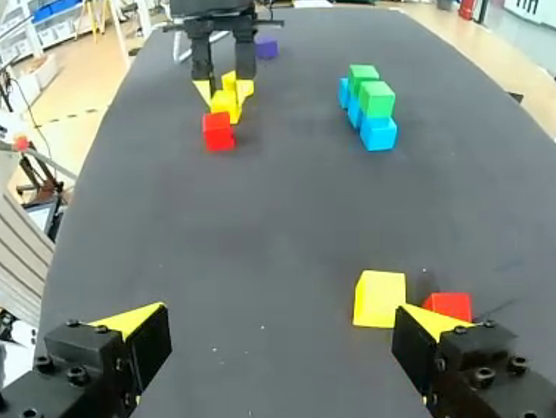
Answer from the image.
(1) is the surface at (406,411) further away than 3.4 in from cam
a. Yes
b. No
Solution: a.
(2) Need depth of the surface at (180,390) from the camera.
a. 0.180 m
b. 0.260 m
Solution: a.
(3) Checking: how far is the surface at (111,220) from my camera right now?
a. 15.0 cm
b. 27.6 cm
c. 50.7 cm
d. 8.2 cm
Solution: b.
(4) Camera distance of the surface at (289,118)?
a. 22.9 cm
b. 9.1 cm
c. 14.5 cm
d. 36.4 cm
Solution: d.
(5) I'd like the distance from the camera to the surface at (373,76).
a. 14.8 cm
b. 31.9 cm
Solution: b.
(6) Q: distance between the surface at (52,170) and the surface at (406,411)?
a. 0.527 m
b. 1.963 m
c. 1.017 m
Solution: b.
